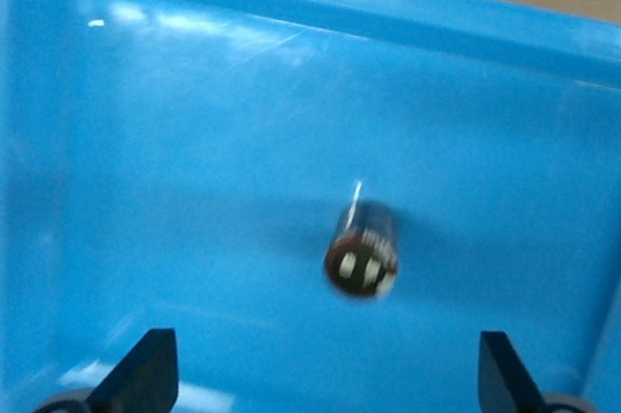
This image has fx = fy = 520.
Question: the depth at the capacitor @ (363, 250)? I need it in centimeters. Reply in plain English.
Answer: The capacitor @ (363, 250) sits about 19.8 centimetres away.

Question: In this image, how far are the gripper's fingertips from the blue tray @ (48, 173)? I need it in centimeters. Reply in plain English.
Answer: 17.9 centimetres.

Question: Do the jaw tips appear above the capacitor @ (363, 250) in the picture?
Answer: No.

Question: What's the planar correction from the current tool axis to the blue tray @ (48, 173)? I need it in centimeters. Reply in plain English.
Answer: Shift 14.4 centimetres left and 5.0 centimetres up.

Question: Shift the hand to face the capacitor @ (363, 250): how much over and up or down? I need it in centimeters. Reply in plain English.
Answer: Approximately 1.1 centimetres right and 2.6 centimetres up.

